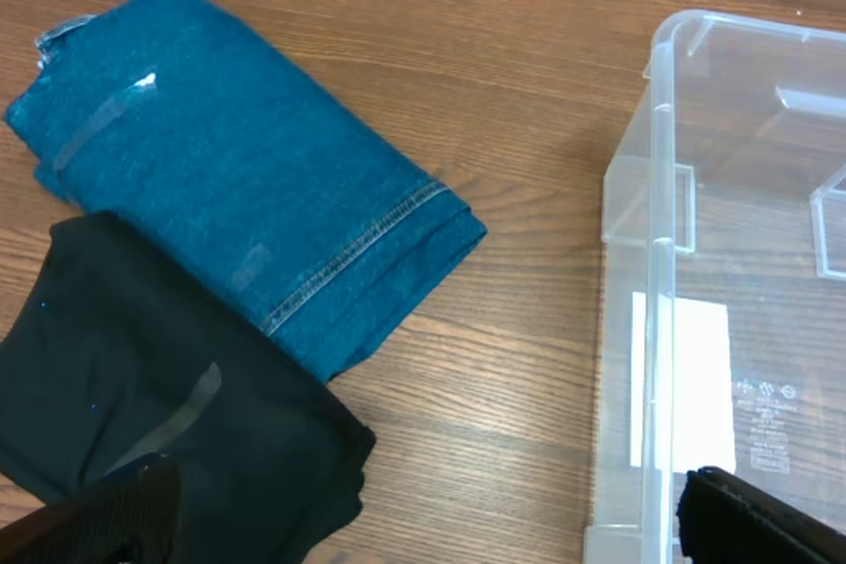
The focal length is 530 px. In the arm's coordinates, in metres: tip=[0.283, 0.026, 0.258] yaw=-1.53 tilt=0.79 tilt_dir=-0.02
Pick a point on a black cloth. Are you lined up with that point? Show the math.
Black cloth: pixel (125, 341)
Where the gripper would land if lowered vertically: (404, 482)
Error right in the image ≈ -0.168 m
Error up in the image ≈ 0.077 m
Image right, in the arm's axes = (cos(yaw), sin(yaw)) = (cos(-1.53), sin(-1.53)) = (0.041, -0.999)
Image up, in the arm's axes = (-sin(yaw), cos(yaw)) = (0.999, 0.041)
Move = error right × image right + error up × image up = -0.168 × (0.041, -0.999) + 0.077 × (0.999, 0.041) = (0.070, 0.171) m
Goal = tip + move = (0.283, 0.026) + (0.070, 0.171) = (0.353, 0.197) m
Distance to move = √(0.070² + 0.171²) = 0.185 m
Lined up (within 0.02 m)? 0.185 ≥ 0.02, so no
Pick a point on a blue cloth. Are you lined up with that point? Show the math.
Blue cloth: pixel (187, 133)
Where the gripper would land if lowered vertically: (404, 482)
Error right in the image ≈ -0.152 m
Error up in the image ≈ 0.219 m
Image right, in the arm's axes = (cos(yaw), sin(yaw)) = (cos(-1.53), sin(-1.53)) = (0.041, -0.999)
Image up, in the arm's axes = (-sin(yaw), cos(yaw)) = (0.999, 0.041)
Move = error right × image right + error up × image up = -0.152 × (0.041, -0.999) + 0.219 × (0.999, 0.041) = (0.213, 0.161) m
Goal = tip + move = (0.283, 0.026) + (0.213, 0.161) = (0.496, 0.187) m
Distance to move = √(0.213² + 0.161²) = 0.267 m
Lined up (within 0.02 m)? 0.267 ≥ 0.02, so no
